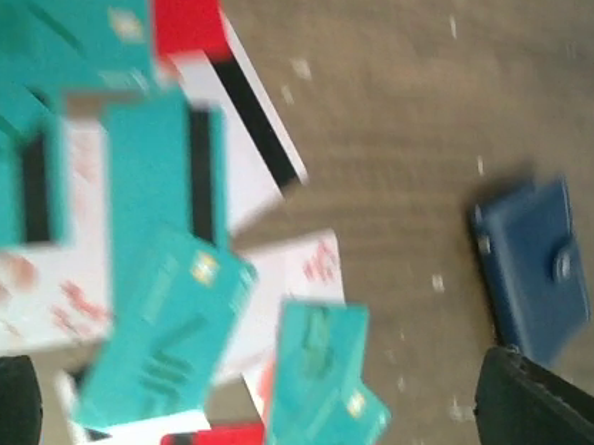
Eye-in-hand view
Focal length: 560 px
Question: Would pushing the sleeved teal plastic card at column 153, row 371 toward the gripper mean moving it leftward in the camera's view?
Answer: no

Question: For someone behind the camera facing the same way, is the sleeved teal plastic card at column 153, row 371 on their right-hand side?
Answer: no

